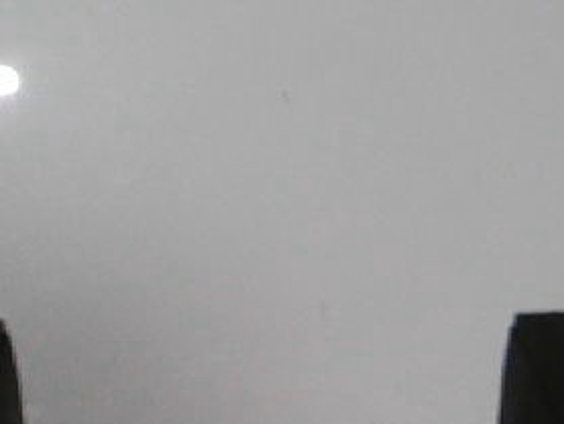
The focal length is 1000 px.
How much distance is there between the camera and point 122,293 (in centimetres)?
43.7

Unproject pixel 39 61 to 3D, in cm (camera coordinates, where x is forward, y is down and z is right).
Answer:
(48.0, -7.3, -11.9)

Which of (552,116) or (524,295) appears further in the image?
(552,116)

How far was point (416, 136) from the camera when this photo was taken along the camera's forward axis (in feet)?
1.609

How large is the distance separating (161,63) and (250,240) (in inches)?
4.05

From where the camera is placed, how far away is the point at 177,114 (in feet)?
1.568

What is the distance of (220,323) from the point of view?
0.438 metres

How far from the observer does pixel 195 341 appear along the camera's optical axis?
1.421 feet

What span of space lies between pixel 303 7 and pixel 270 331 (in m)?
0.176

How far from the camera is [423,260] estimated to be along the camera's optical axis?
1.520 feet

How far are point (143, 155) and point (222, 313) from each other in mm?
85

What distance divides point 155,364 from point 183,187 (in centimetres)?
8.3

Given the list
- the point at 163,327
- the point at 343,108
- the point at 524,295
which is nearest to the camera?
the point at 163,327

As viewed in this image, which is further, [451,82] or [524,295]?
[451,82]

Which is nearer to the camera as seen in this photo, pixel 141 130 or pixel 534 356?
pixel 534 356

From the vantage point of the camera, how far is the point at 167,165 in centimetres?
46.6

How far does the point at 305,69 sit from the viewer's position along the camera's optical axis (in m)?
0.498

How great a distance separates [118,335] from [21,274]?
51 mm

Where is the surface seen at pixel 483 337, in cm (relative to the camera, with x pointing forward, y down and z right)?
(45.1, 5.5, 8.8)

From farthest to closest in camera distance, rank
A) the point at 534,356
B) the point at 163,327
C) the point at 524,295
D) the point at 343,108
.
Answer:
1. the point at 343,108
2. the point at 524,295
3. the point at 163,327
4. the point at 534,356

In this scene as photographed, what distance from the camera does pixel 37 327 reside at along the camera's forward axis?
42.6 centimetres

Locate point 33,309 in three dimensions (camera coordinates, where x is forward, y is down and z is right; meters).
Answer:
(0.429, 0.041, -0.106)

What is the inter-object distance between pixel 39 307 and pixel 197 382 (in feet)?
0.246
